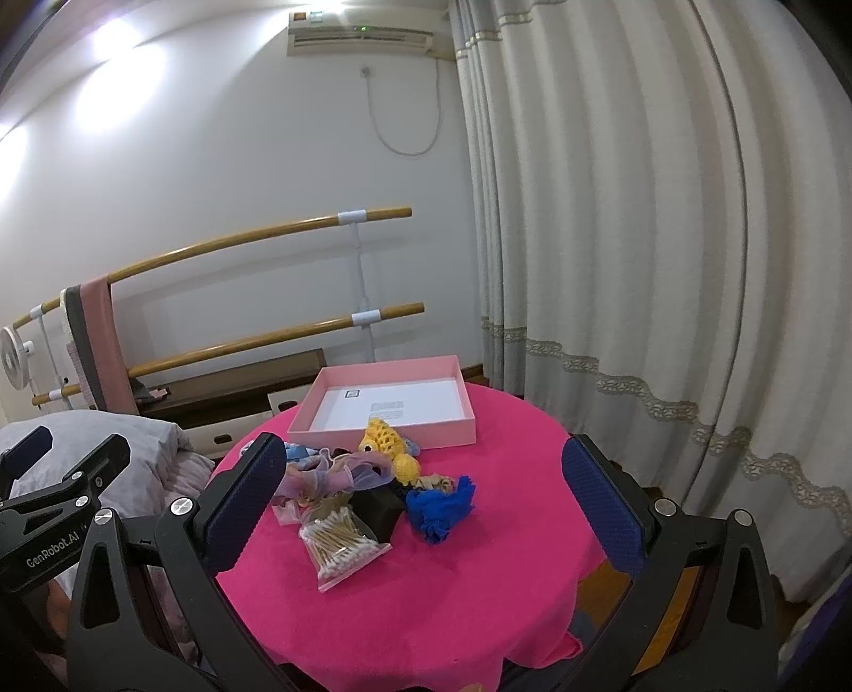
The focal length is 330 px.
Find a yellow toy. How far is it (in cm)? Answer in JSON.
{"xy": [379, 438], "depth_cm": 41.0}
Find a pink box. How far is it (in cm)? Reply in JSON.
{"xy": [430, 404], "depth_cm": 61.0}
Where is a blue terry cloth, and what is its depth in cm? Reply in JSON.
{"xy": [433, 512], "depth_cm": 32.0}
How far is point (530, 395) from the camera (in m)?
1.65
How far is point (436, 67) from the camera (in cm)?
148.5
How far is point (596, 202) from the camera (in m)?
1.03
